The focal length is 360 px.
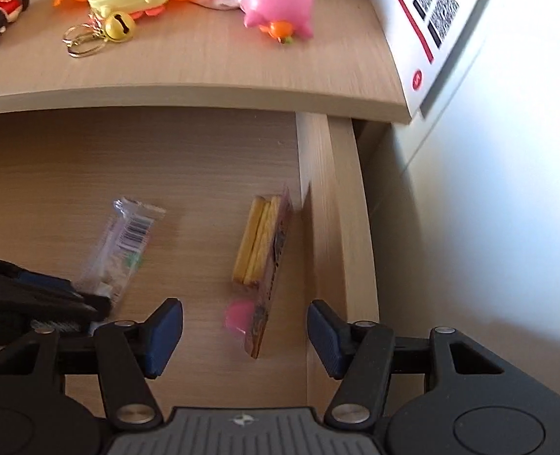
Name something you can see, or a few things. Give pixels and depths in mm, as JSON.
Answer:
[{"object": "yellow-and-pink carded packet", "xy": [262, 262], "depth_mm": 253}]

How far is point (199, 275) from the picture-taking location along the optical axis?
259mm

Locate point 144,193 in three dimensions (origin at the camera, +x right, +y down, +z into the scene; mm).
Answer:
(-111, -28, 282)

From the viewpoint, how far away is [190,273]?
25.9 centimetres

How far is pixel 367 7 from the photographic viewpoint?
0.773ft

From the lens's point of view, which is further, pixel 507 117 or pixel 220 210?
pixel 220 210

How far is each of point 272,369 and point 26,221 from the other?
234 mm

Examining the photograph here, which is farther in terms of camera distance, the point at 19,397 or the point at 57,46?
the point at 57,46

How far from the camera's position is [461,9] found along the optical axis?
4.82 inches

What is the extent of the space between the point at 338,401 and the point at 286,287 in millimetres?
204

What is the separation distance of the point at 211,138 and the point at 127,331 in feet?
0.83

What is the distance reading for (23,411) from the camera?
0.05 m

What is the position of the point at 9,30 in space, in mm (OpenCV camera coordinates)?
(-207, -154, 190)

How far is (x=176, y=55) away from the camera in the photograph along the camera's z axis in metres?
0.19

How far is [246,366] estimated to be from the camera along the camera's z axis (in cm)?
23.6

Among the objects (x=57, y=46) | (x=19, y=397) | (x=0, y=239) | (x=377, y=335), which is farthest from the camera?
(x=0, y=239)

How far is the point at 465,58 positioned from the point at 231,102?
0.409ft

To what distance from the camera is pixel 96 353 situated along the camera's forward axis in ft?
0.24
